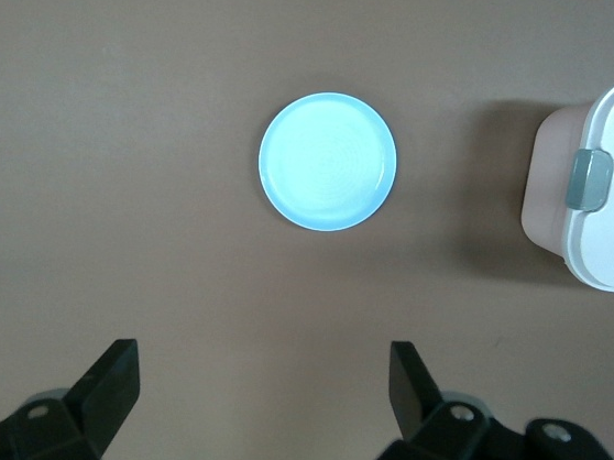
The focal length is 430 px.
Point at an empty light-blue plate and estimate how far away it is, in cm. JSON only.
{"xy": [328, 162], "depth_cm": 59.0}
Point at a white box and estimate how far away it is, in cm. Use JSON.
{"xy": [606, 232], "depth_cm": 45.8}
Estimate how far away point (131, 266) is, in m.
0.604
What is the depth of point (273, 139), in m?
0.579
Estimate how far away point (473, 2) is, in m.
0.571
